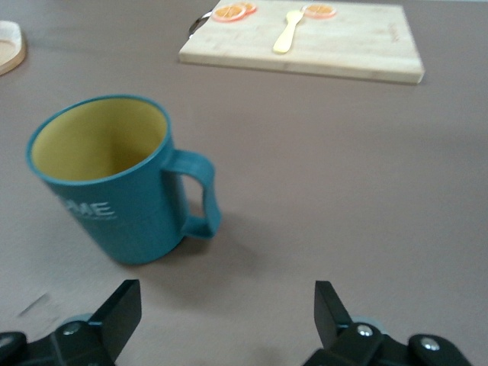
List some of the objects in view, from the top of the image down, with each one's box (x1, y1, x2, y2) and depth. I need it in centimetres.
1. wooden cutting board: [179, 0, 425, 84], 43.0 cm
2. orange slice: [211, 4, 247, 22], 49.8 cm
3. yellow spoon: [273, 10, 303, 54], 41.7 cm
4. blue mug: [27, 95, 221, 265], 23.6 cm

